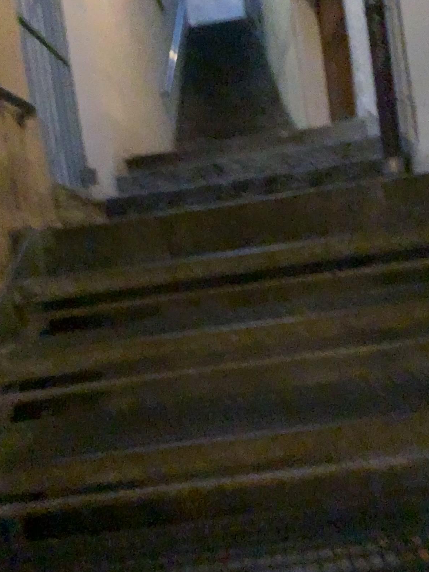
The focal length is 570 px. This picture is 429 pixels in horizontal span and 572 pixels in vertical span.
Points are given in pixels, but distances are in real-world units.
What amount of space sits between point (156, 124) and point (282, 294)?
10.9 feet

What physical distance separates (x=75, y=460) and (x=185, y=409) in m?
0.30

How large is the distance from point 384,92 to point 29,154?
2298mm

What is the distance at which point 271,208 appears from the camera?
200 centimetres

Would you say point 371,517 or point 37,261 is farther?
point 37,261

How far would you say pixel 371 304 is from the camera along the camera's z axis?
1623 millimetres

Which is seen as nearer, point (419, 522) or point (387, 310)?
point (419, 522)

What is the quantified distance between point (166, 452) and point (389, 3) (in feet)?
9.66

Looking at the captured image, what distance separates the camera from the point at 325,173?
3.33 meters

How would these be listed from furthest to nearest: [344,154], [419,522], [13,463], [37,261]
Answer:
[344,154], [37,261], [13,463], [419,522]

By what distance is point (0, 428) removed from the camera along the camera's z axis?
1.41 metres

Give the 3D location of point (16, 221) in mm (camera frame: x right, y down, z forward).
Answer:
(-696, -227, 2030)

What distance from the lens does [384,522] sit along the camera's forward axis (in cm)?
115

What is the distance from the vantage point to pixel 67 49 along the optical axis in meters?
3.47

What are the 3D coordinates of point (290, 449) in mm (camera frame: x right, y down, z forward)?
(157, 338, 1190)

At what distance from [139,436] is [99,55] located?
132 inches

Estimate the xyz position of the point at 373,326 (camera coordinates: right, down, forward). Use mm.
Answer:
(409, 104, 1468)

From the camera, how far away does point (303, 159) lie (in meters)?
3.61

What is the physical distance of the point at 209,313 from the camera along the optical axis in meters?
1.84

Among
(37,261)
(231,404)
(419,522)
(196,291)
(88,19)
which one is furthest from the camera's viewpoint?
(88,19)

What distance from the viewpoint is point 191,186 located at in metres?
3.61

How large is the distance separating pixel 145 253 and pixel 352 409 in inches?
38.0

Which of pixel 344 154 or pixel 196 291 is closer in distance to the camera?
pixel 196 291
